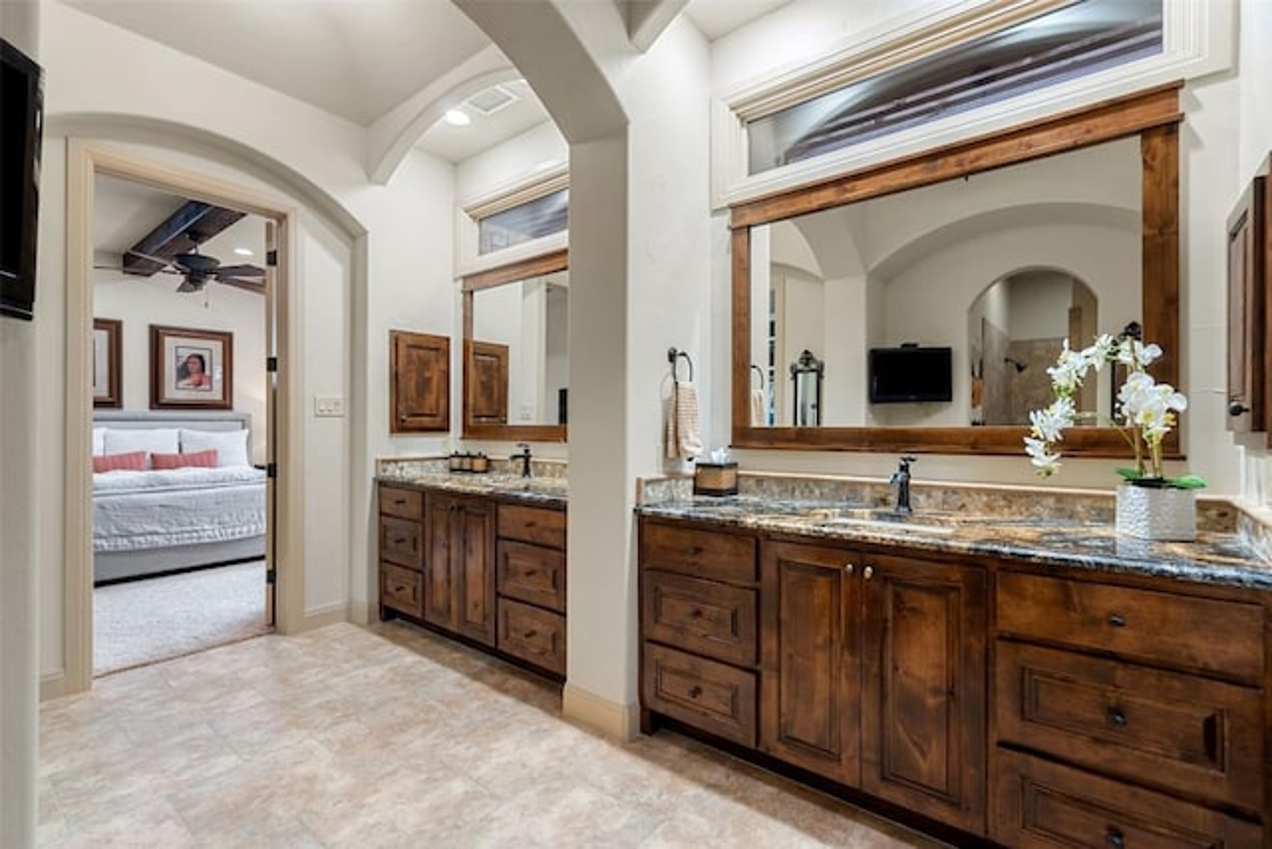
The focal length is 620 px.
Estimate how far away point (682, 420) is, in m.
2.57
